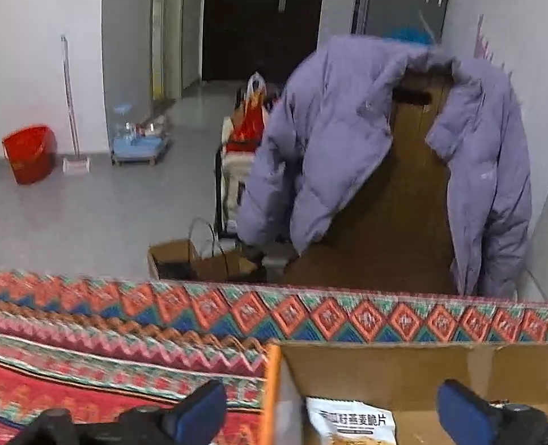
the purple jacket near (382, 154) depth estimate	88.7 cm
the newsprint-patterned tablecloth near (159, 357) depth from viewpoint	Newsprint-patterned tablecloth not visible
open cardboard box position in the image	(450, 366)
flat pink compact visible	Nope
